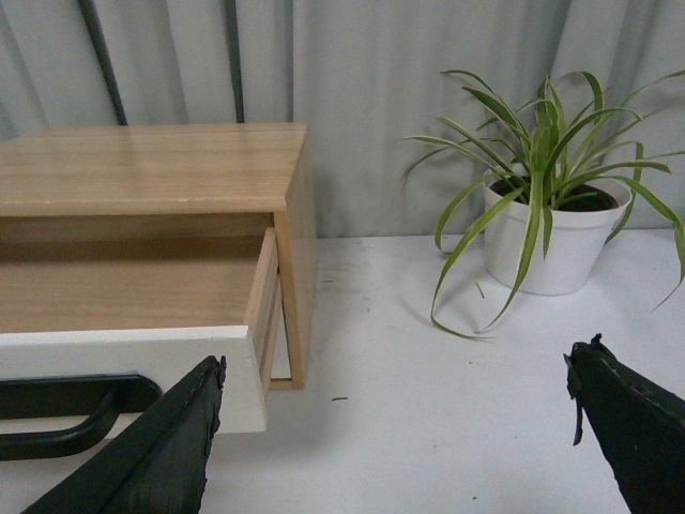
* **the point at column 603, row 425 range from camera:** 9 cm
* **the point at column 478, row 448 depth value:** 37 cm
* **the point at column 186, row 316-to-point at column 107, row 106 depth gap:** 22 cm
